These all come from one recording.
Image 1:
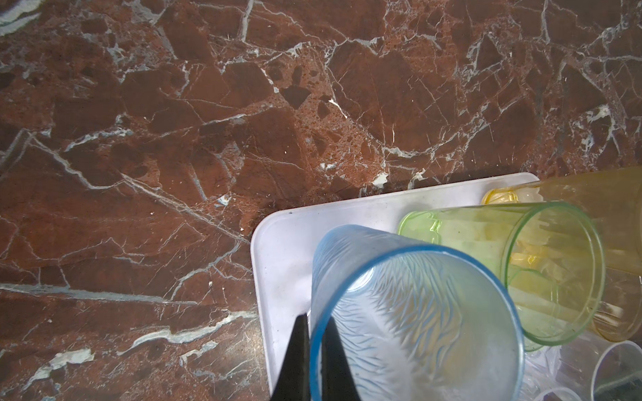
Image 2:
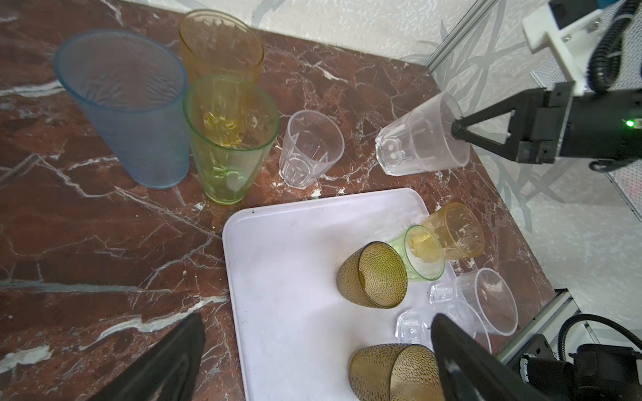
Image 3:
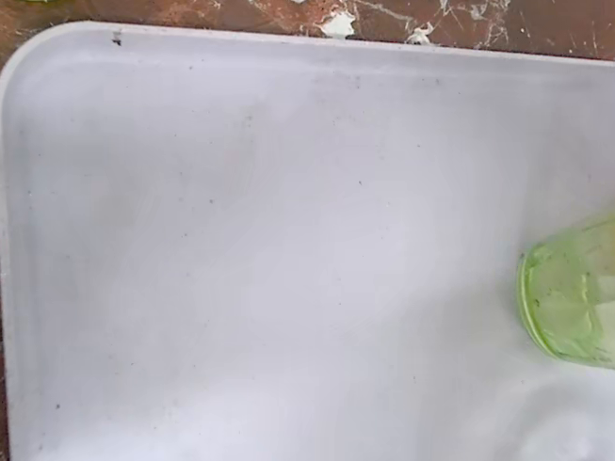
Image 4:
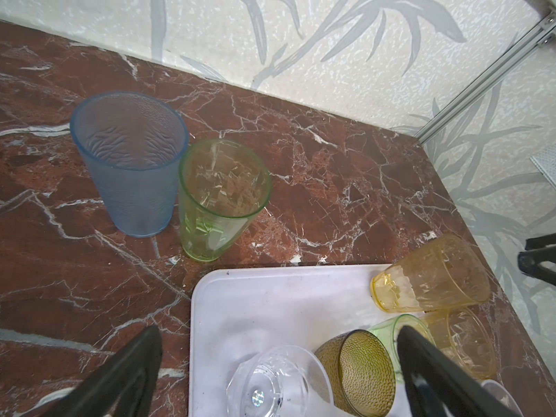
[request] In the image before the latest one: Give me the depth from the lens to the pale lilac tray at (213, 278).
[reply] That's 232 mm.
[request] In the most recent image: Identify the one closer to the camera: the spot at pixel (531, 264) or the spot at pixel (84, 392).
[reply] It looks like the spot at pixel (84, 392) is nearer.
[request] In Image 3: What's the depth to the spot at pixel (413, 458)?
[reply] Around 261 mm.
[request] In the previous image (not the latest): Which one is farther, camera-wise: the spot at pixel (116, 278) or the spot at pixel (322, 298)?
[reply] It's the spot at pixel (322, 298).
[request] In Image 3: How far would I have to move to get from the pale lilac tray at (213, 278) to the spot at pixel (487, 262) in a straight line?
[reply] Somewhere around 139 mm.
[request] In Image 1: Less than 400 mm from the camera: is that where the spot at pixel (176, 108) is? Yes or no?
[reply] yes
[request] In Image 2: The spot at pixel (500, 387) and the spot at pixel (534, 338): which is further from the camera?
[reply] Probably the spot at pixel (534, 338).
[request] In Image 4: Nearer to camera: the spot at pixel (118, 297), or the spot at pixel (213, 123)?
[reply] Closer: the spot at pixel (118, 297)
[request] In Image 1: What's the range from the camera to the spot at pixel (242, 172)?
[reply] 237 mm or so.
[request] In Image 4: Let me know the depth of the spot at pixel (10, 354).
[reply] It's about 205 mm away.
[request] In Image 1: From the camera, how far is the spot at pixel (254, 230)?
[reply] About 240 mm.
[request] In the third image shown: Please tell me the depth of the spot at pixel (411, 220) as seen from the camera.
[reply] Depth: 286 mm.
